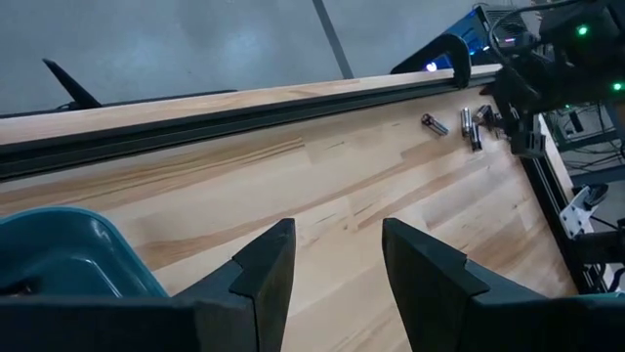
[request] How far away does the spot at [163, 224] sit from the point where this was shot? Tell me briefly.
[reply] Roughly 26.1 cm.
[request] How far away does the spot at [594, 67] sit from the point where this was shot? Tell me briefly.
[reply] Roughly 37.7 cm.
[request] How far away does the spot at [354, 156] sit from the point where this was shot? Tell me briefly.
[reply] Roughly 39.0 cm.
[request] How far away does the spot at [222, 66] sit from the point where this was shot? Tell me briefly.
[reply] Roughly 130.5 cm.
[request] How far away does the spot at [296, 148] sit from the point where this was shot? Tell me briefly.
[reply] Roughly 34.9 cm.
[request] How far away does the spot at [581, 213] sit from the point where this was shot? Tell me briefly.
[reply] Roughly 63.3 cm.
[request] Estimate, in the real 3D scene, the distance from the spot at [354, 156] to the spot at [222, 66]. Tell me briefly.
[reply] About 110.1 cm, straight-line.
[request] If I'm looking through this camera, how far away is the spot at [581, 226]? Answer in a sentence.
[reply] It's 61.8 cm away.
